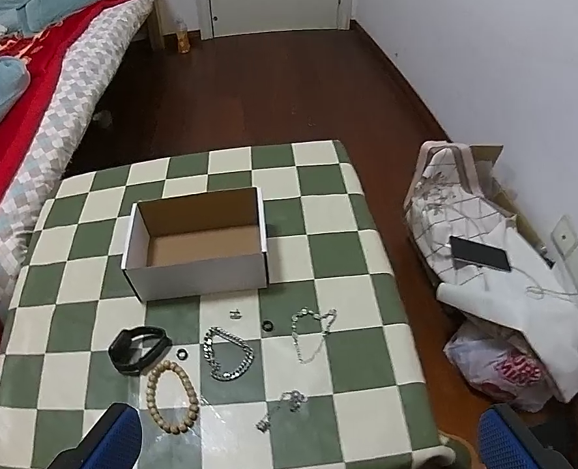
Where in the image do you see a white cardboard box, and how far from the camera (in centimetres)?
(197, 247), 56.7 centimetres
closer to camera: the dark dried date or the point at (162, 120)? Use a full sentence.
I can't tell, because I don't see any dark dried date.
If you measured from the camera, would the point at (337, 46) or the checkered table at pixel (365, 266) be closer? Tell me briefly.
The checkered table at pixel (365, 266), it seems.
